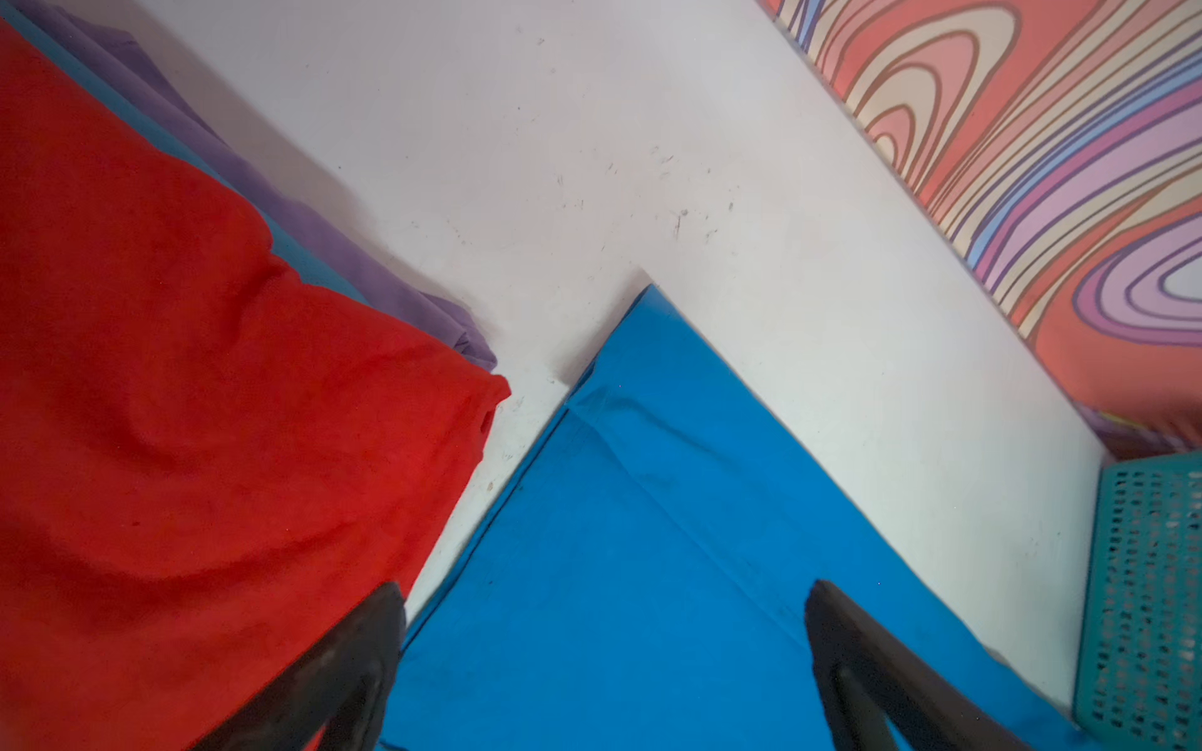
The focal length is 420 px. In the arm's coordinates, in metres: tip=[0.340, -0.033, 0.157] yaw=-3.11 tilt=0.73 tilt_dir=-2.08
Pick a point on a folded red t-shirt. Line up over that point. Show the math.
Folded red t-shirt: pixel (195, 390)
Going straight down, the gripper lands at: (486, 507)
Error right in the image ≈ -0.102 m
Error up in the image ≈ 0.049 m
Image right, in the arm's axes = (cos(yaw), sin(yaw)) = (cos(-3.11), sin(-3.11)) = (-1.000, -0.032)
Image up, in the arm's axes = (-sin(yaw), cos(yaw)) = (0.032, -1.000)
Move = error right × image right + error up × image up = -0.102 × (-1.000, -0.032) + 0.049 × (0.032, -1.000) = (0.104, -0.046) m
New position = tip + move = (0.340, -0.033) + (0.104, -0.046) = (0.444, -0.079) m
Distance to move = √(0.104² + (-0.046)²) = 0.114 m
Lined up to begin with (within 0.02 m)? 0.114 ≥ 0.02, so no
